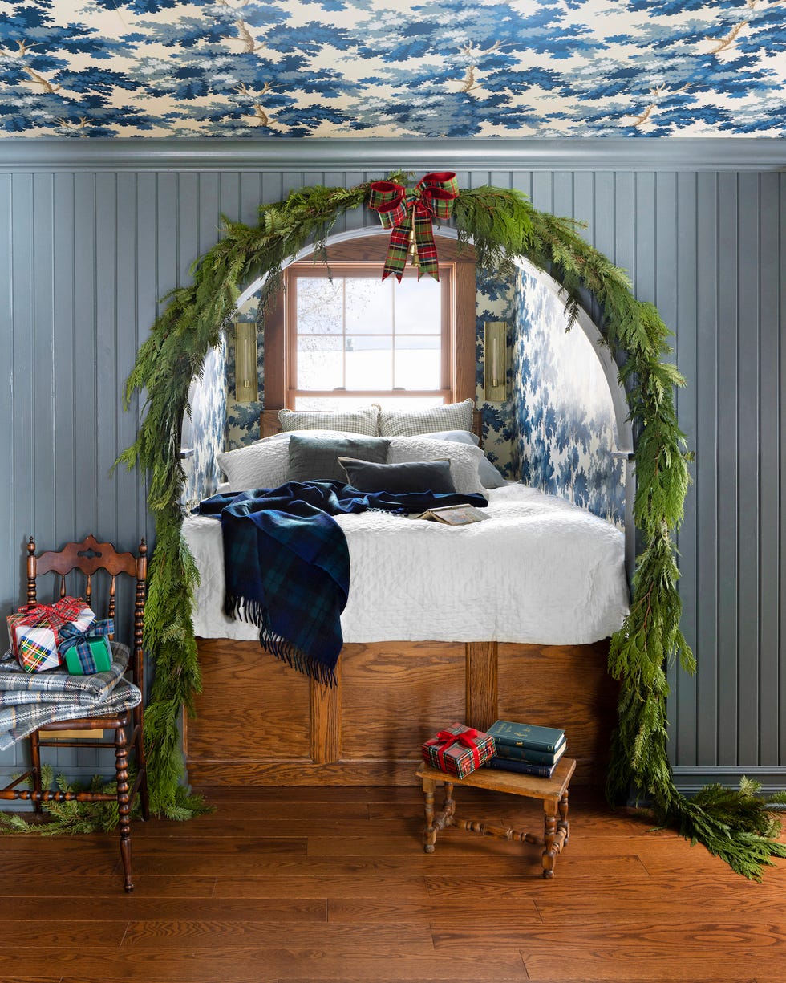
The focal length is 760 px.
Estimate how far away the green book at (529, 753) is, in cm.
243.8
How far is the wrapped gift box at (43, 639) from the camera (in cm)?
237.9
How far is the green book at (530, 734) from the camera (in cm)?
248.0
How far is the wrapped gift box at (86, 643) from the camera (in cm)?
234.6
